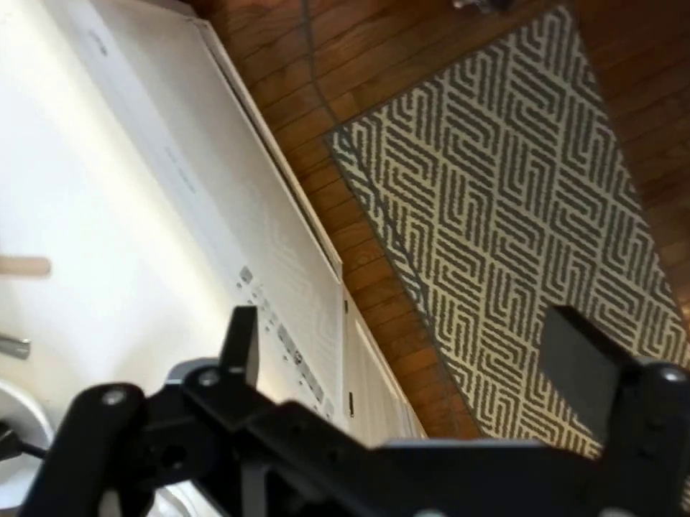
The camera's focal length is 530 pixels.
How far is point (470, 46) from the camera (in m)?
1.20
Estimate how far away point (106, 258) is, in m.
0.40
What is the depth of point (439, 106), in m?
1.25
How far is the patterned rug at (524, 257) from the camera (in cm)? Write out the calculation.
Physical size ~ 59.8 cm
Edge pixels: (421, 314), (637, 197)
Apparent size = sqrt((637 - 421)**2 + (314 - 197)**2) = 246 px
Depth = focal length * physical size / apparent size = 530 * 59.8 / 246 = 128.8 cm
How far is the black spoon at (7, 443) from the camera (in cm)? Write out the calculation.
Physical size ~ 2.9 cm
Edge pixels: (5, 422), (9, 458)
Apparent size = sqrt((9 - 5)**2 + (458 - 422)**2) = 36 px
Depth = focal length * physical size / apparent size = 530 * 2.9 / 36 = 42.7 cm
